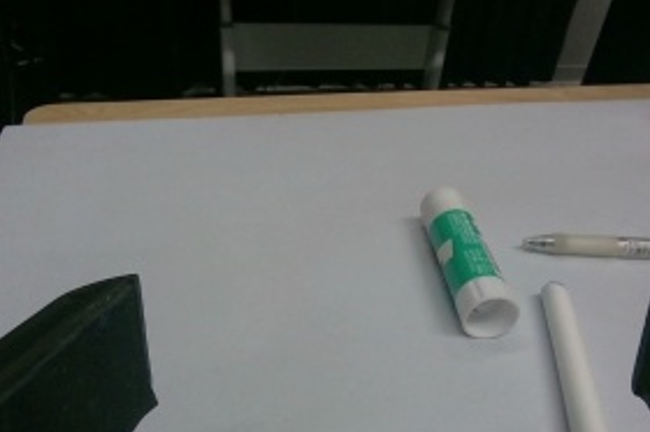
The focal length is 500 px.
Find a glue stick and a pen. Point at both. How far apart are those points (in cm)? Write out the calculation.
Glue stick: at (481, 293), depth ~ 21.5 cm
Pen: at (558, 245), depth ~ 28.1 cm
Offset across the image ~ 6.6 cm
Depth offset = 28.1 - 21.5 = 6.6 cm
Straight-line distance = sqrt(offset across the image**2 + depth offset**2) = sqrt(6.6**2 + 6.6**2) = 9.3 cm
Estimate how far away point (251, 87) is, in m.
1.91
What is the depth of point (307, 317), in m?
0.23
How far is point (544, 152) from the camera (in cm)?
40.0
